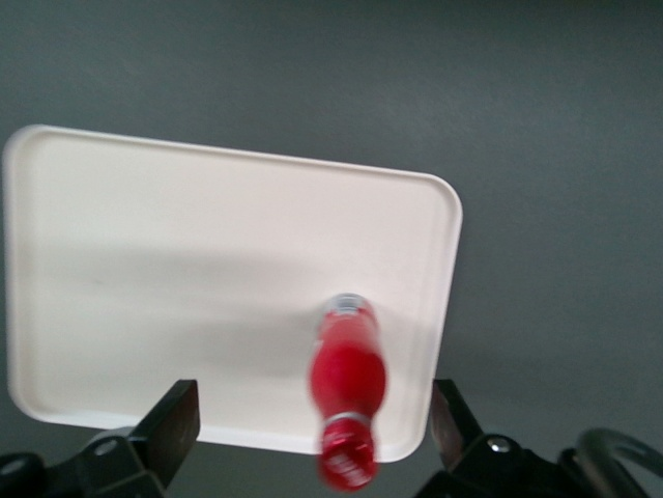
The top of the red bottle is 0.18 metres above the table.
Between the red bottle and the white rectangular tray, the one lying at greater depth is the white rectangular tray.
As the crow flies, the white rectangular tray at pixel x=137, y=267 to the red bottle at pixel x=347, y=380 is 0.23 metres.
